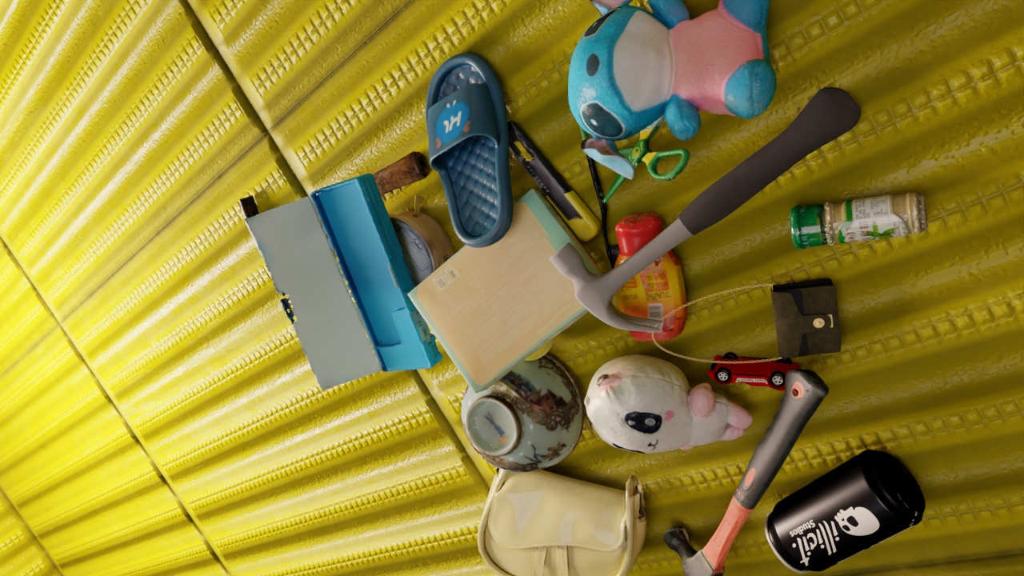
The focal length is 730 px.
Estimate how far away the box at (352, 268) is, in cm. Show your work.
Edge pixels: (310, 194), (376, 373)
Actual size across the line of sight ≈ 23.5 cm
Size in the image = √((376 - 310)² + (373 - 194)²) = 191 px
Distance = focal length × actual size / size in the image = 730 × 23.5 / 191 = 89.8 cm
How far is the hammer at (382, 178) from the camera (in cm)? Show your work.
Edge pixels: (244, 214), (429, 165)
Actual size across the line of sight ≈ 25.2 cm
Size in the image = √((429 - 244)² + (214 - 165)²) = 191 px
Distance = focal length × actual size / size in the image = 730 × 25.2 / 191 = 96.3 cm
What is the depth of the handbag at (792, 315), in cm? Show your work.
Edge pixels: (641, 335), (839, 313)
Actual size across the line of sight ≈ 20.0 cm
Size in the image = √((839 - 641)² + (335 - 313)²) = 199 px
Distance = focal length × actual size / size in the image = 730 × 20.0 / 199 = 73.4 cm
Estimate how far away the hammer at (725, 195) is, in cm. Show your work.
Edge pixels: (574, 291), (860, 117)
Actual size across the line of sight ≈ 31.9 cm
Size in the image = √((860 - 574)² + (291 - 117)²) = 335 px
Distance = focal length × actual size / size in the image = 730 × 31.9 / 335 = 69.5 cm
